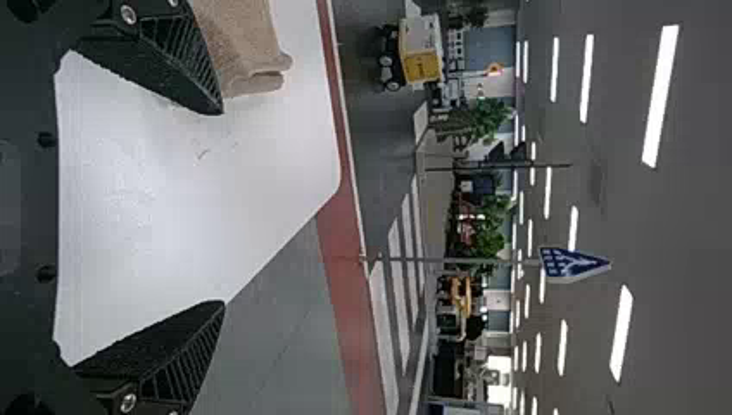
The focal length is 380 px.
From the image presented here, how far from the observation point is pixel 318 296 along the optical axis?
2.69 metres

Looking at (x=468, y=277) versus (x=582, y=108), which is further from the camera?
(x=468, y=277)

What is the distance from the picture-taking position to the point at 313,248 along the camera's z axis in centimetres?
261.1

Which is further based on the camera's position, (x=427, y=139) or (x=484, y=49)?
(x=484, y=49)

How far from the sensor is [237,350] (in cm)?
177.8

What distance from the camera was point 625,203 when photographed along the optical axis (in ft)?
13.91

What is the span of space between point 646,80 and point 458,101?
574.8 cm

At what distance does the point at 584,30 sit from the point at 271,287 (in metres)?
6.13

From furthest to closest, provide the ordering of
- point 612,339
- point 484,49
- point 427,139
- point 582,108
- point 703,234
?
point 484,49, point 427,139, point 582,108, point 612,339, point 703,234

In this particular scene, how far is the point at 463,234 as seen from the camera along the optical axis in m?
11.70

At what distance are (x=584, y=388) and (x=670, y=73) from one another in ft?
16.04

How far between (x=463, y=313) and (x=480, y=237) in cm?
327.3

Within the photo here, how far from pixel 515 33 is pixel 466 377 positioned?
11.42 metres

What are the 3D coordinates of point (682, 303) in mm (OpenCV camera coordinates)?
(2604, 816, 3108)

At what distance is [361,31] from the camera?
3.70 metres

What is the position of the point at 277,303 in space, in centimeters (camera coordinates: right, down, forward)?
(-53.8, 55.5, 213.1)

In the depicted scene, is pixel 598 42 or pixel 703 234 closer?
pixel 703 234

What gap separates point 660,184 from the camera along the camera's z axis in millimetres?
3447

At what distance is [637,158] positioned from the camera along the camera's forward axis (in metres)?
3.92

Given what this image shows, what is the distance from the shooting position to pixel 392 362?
470.7cm

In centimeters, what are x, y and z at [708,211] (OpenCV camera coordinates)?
(248.0, 4.3, 273.3)

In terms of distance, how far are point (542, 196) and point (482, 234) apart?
91.71 inches

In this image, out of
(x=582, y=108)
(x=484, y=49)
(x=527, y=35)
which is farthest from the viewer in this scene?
(x=484, y=49)
